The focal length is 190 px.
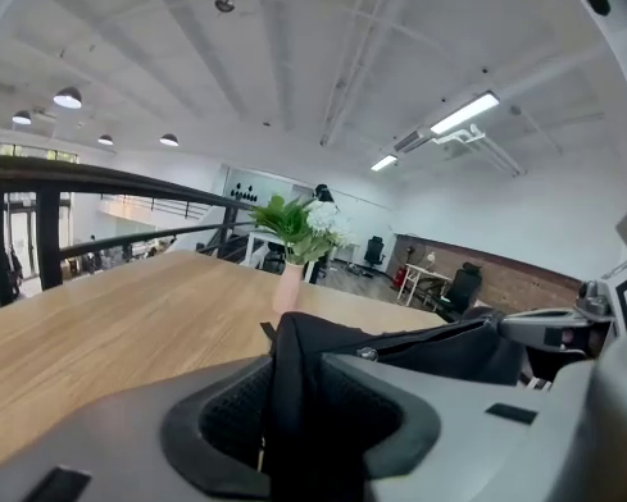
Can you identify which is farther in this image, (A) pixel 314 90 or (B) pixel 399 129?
(B) pixel 399 129

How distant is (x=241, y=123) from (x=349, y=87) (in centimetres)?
355.2

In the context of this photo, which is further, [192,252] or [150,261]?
[192,252]

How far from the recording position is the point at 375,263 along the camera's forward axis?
5.226 meters

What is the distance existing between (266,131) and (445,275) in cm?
582.1

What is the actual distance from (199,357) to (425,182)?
18.127 ft

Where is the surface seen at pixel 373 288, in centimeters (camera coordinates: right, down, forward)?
(130.2, 80.2, 404.7)

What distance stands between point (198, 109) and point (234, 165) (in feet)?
6.368

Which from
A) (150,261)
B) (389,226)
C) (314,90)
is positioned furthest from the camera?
(389,226)

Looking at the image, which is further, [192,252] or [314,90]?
[314,90]

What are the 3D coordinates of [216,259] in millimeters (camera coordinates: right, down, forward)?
(-388, 30, 713)

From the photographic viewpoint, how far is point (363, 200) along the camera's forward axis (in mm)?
5512

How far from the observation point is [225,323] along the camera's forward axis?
1.134 ft

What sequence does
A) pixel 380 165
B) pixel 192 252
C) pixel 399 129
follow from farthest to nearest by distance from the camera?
pixel 380 165
pixel 399 129
pixel 192 252

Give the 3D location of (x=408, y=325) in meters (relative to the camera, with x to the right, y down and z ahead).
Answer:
(0.319, 0.245, 0.589)

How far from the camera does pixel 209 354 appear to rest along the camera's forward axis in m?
0.252

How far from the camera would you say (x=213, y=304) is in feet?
1.309

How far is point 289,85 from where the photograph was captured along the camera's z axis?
3201mm

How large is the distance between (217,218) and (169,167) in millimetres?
2746

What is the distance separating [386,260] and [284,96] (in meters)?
4.914

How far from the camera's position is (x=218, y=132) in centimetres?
475.1

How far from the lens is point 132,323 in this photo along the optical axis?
0.775 ft

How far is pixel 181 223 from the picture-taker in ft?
15.599
